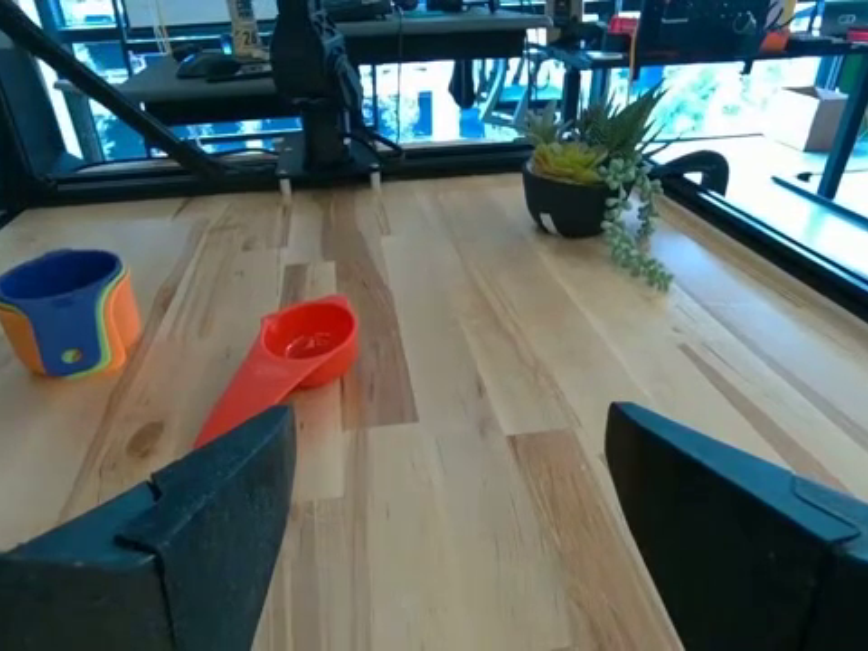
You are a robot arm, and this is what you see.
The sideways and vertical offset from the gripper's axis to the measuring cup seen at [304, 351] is 0.07 metres to the left and 0.09 metres down.
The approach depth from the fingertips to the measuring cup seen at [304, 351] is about 0.25 metres.
